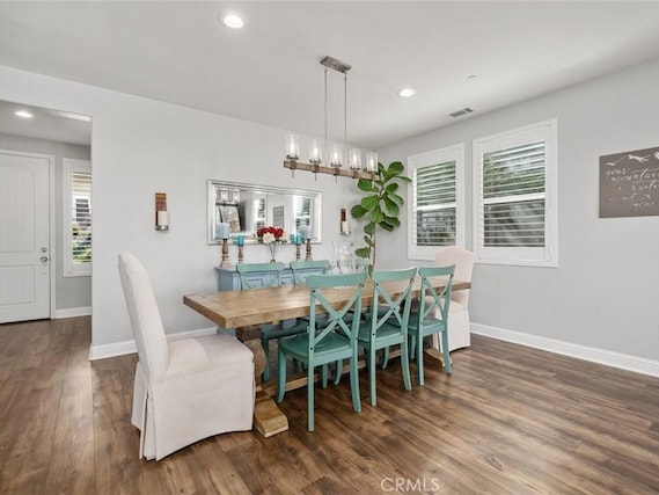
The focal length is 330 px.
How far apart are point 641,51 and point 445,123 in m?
2.07

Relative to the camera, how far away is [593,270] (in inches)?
127

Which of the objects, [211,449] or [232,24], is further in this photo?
[232,24]

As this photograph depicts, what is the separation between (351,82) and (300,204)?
6.71ft

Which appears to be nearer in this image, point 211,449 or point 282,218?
point 211,449

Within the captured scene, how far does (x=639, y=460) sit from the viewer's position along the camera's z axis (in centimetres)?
175

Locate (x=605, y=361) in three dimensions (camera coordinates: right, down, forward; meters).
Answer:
(2.69, 1.11, 3.14)

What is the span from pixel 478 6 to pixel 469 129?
2268 mm

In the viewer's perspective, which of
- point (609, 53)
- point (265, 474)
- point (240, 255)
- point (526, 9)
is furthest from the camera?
point (240, 255)

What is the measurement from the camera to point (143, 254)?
12.5 feet

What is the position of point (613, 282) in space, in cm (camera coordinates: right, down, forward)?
(274, 33, 310)

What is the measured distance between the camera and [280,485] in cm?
166

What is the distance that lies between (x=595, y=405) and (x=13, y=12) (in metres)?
4.97

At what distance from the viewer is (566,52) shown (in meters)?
2.74

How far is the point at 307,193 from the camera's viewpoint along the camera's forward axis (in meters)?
5.03

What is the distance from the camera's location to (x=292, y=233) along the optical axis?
4.89 meters

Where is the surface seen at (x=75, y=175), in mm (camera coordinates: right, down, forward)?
(-3954, -1125, 5377)

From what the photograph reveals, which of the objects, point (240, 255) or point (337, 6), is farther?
point (240, 255)

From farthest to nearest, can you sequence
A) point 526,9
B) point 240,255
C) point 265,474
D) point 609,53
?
point 240,255 > point 609,53 > point 526,9 > point 265,474

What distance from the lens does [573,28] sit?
2419 mm

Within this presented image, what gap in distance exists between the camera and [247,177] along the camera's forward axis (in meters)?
4.51

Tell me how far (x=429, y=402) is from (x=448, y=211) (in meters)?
2.91

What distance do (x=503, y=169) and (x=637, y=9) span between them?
190 cm
